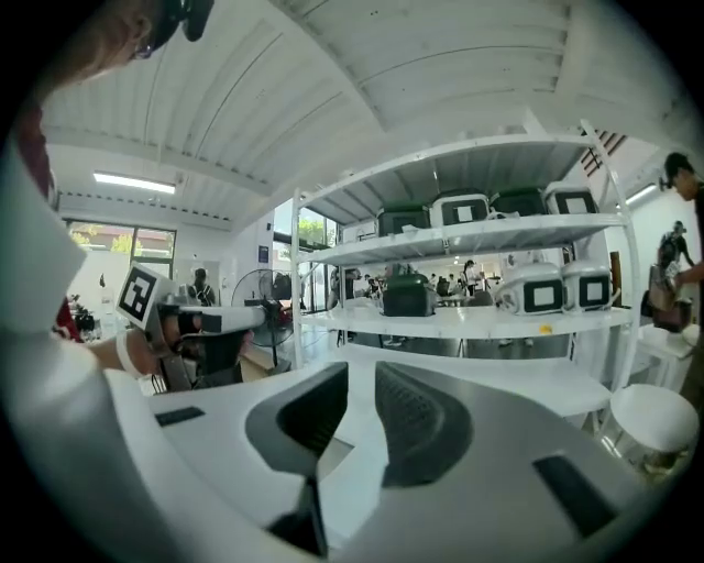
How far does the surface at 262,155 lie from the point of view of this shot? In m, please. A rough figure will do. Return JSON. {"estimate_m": 1.6}
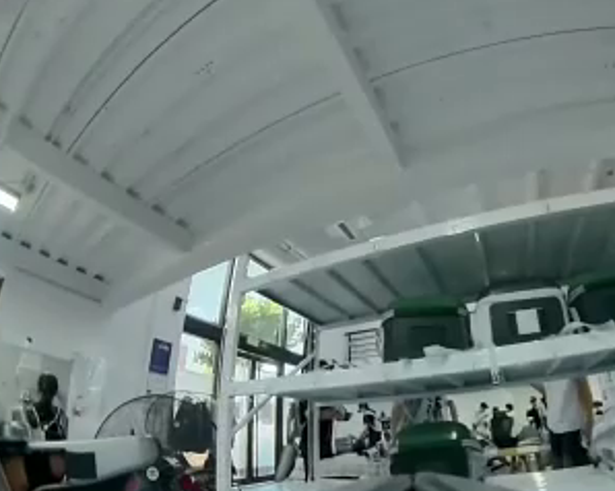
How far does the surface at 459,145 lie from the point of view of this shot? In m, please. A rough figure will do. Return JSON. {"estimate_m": 1.7}
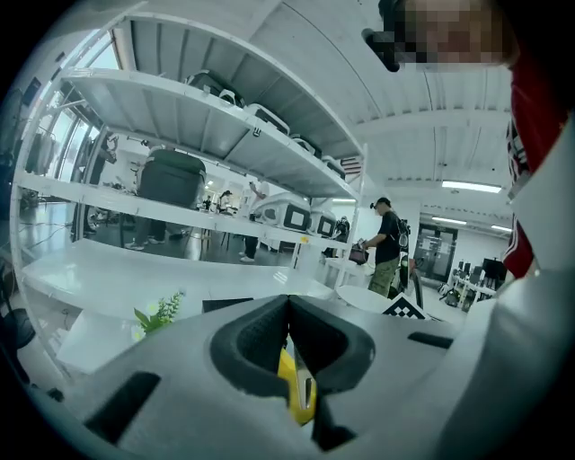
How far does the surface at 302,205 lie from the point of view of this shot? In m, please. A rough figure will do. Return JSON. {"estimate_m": 0.9}
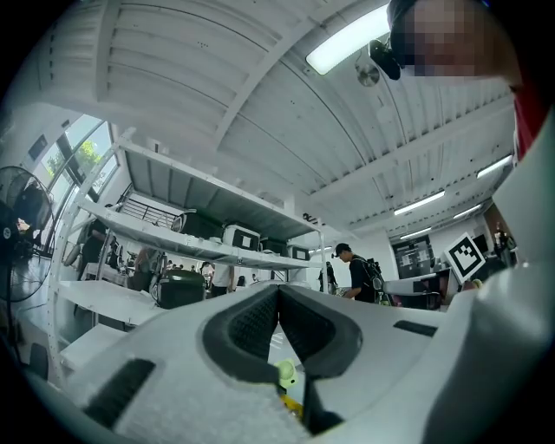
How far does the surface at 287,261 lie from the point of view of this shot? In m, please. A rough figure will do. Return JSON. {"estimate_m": 1.0}
